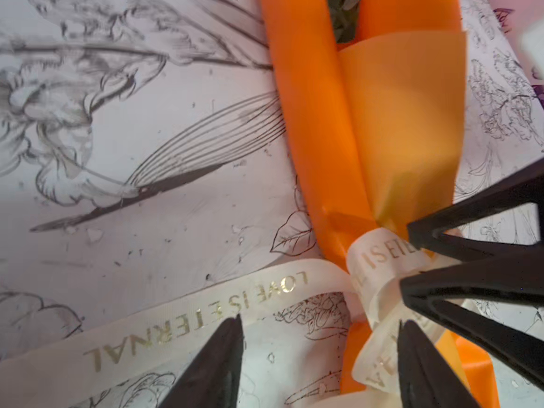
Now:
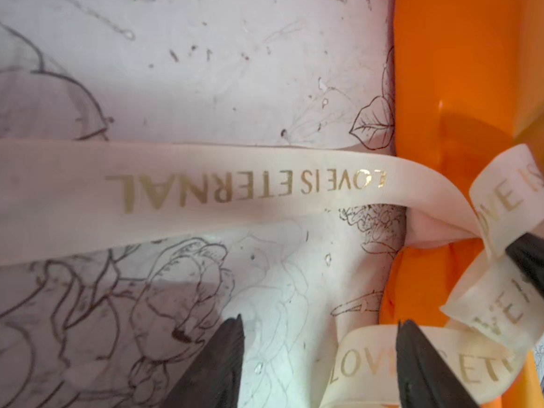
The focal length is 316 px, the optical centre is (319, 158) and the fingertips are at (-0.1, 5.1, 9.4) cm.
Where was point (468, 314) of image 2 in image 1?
[363, 375]
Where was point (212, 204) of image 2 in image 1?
[157, 347]
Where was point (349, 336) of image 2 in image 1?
out of view
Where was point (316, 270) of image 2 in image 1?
[260, 369]
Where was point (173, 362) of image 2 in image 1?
out of view
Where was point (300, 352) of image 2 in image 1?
out of view
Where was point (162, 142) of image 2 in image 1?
[116, 319]
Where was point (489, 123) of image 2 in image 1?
[354, 215]
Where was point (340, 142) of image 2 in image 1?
[262, 263]
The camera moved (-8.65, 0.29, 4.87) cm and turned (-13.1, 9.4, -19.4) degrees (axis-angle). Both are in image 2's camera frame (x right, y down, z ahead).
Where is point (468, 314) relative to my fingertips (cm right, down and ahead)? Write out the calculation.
In image 1: (363, 375)
Lens distortion: small
With the camera's turn undone = (363, 375) rotated by (13.1, -9.4, 19.4) degrees = (255, 278)
Parallax in x = 255 - 468 = -213 px
Pixels from centre = 255 - 319 = -64 px
Depth = (focal length × move right - pixels from centre × move ahead) / parallax = (316 × (-8.65) - (-64) × 4.87) / (-213) = (-2733.4 - (-311.68)) / (-213) = -2421.72 / (-213) = 11.4 cm
Right of the camera ≈ 5.5 cm
Down from the camera ≈ 5.3 cm
From the fingertips = (right, down, depth) - fingertips = (5.5, 5.3, 11.4) - (-0.1, 5.1, 9.4) = (5.6, 0.2, 2.0) cm
If I closed now, would that point be between the fingertips? no
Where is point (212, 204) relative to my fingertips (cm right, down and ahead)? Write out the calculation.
In image 1: (157, 347)
Lens distortion: small
With the camera's turn undone = (157, 347) rotated by (13.1, -9.4, 19.4) degrees = (58, 204)
Parallax in x = 58 - 212 = -154 px
Pixels from centre = 58 - 319 = -261 px
Depth = (focal length × move right - pixels from centre × move ahead) / parallax = (316 × (-8.65) - (-261) × 4.87) / (-154) = (-2733.4 - (-1271.07)) / (-154) = -1462.33 / (-154) = 9.5 cm
Right of the camera = (x - centre x) × depth / focal length = (212 - 319) × 9.5 / 316 = -3.2 cm
Down from the camera = (y - centre y) × depth / focal length = (204 - 158) × 9.5 / 316 = 1.4 cm
From the fingertips = (right, down, depth) - fingertips = (-3.2, 1.4, 9.5) - (-0.1, 5.1, 9.4) = (-3.1, -3.7, 0.1) cm
If I closed now, would that point be between the fingertips? no
